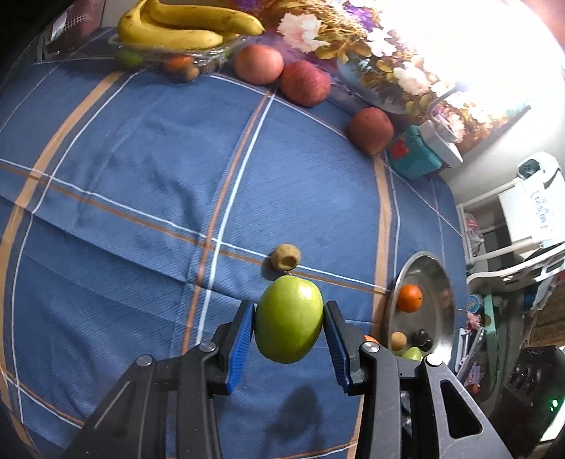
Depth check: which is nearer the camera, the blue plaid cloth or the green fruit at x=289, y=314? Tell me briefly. Looks like the green fruit.
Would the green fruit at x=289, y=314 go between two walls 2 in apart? Yes.
